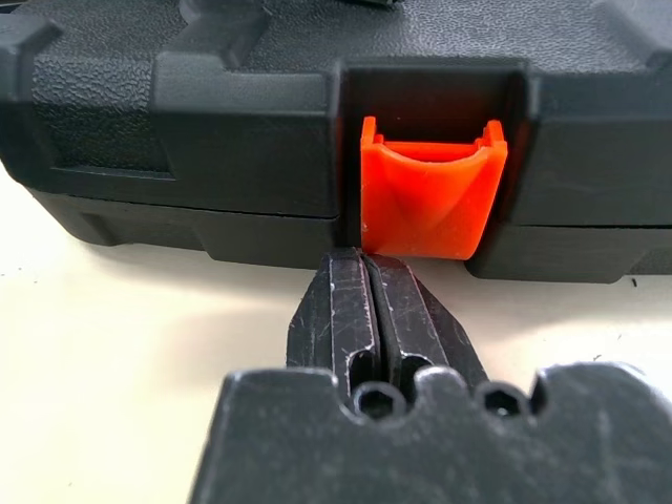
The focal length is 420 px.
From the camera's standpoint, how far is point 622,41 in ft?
0.264

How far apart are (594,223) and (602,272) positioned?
0.080ft

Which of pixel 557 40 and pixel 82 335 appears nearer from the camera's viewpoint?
pixel 557 40

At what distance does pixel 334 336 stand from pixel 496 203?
0.051 meters

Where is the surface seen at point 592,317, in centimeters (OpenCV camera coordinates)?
(6.8, 1.8, 10.7)

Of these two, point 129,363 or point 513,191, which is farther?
point 129,363

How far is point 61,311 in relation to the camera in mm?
122

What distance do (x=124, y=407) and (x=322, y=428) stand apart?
0.273 ft

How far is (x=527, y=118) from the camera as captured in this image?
74 millimetres

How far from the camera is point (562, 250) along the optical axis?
0.098 meters

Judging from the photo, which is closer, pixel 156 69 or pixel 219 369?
pixel 156 69

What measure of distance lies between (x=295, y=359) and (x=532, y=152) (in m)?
0.057

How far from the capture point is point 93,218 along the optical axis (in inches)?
4.69

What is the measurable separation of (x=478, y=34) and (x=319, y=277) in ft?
0.198

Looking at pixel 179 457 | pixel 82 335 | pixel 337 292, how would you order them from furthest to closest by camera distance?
pixel 82 335
pixel 179 457
pixel 337 292

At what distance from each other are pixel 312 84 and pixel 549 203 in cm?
5.4

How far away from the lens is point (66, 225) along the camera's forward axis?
12.4 cm

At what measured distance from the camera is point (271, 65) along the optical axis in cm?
8.2

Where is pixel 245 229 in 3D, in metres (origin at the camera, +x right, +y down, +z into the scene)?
(-0.022, -0.005, 0.106)

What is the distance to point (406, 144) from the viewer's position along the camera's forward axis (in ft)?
0.263

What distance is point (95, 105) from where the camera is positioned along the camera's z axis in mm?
85

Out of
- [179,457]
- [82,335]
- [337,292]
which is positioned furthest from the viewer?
[82,335]

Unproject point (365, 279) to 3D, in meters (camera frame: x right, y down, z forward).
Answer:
(0.006, 0.006, 0.080)
